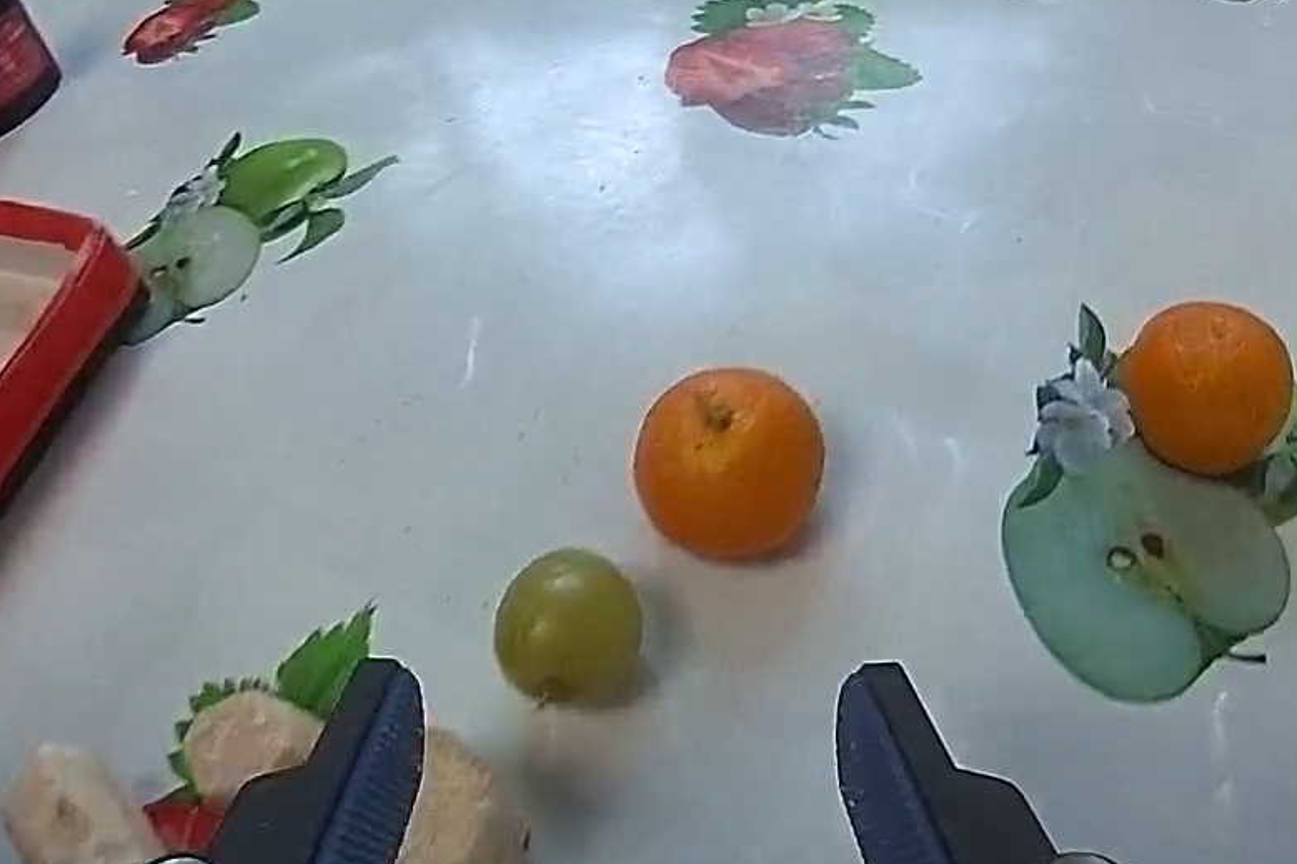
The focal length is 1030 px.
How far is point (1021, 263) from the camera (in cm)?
23.0
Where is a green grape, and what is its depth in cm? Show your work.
Location: (570, 625)
Opposite edges: (568, 548), (568, 708)
Size in pixels = 708 - 548 = 160 px
Real size ~ 2.8 cm
Depth = focal length * real size / size in pixels = 1030 * 2.8 / 160 = 18.0 cm
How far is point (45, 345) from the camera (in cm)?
23.8
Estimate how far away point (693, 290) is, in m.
0.241
